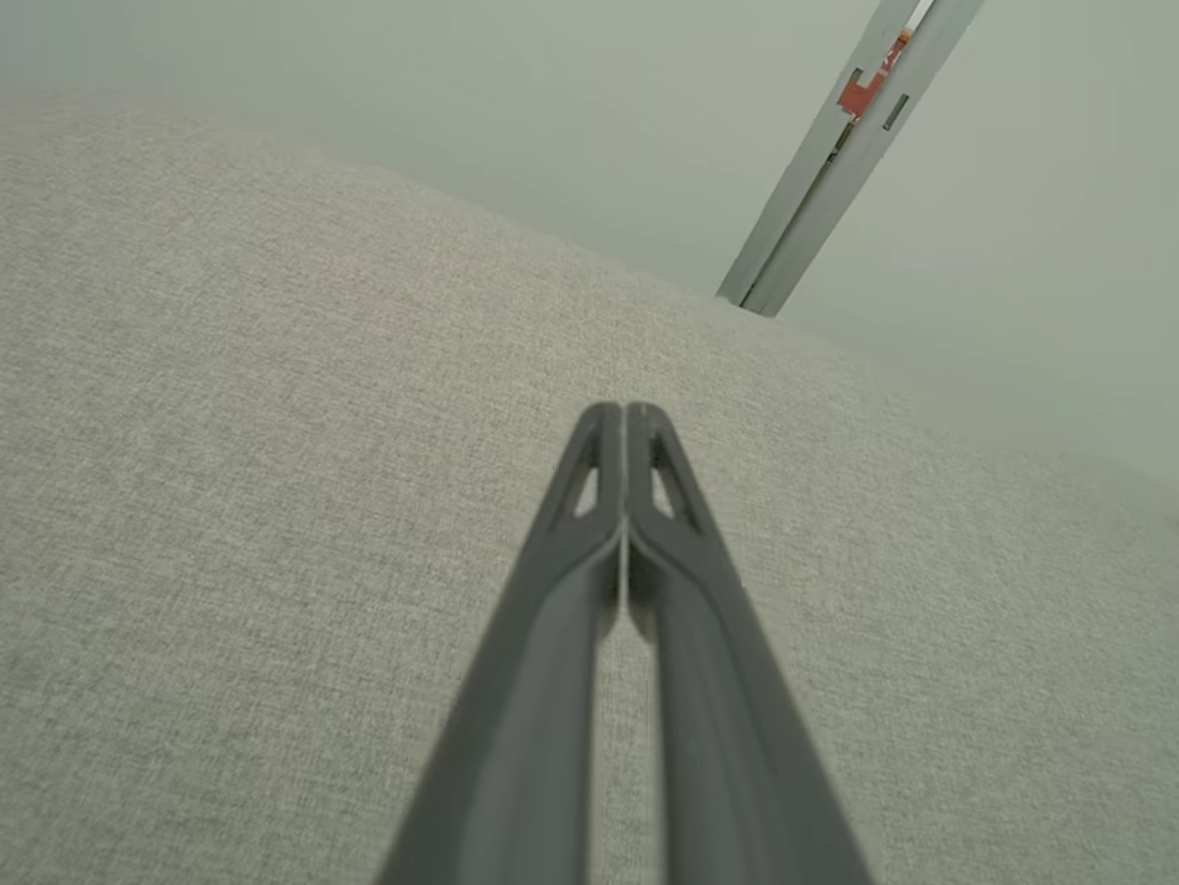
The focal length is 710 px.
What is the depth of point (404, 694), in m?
0.189
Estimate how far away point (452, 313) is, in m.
0.323
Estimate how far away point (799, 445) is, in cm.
34.7
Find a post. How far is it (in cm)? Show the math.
Position in the image: (866, 119)
Edge pixels: (845, 66), (919, 110)
Size in pixels = sqrt((919 - 845)**2 + (110 - 66)**2) = 86 px
Physical size ~ 8.5 cm
Distance = focal length * physical size / size in pixels = 710 * 8.5 / 86 = 70.2 cm
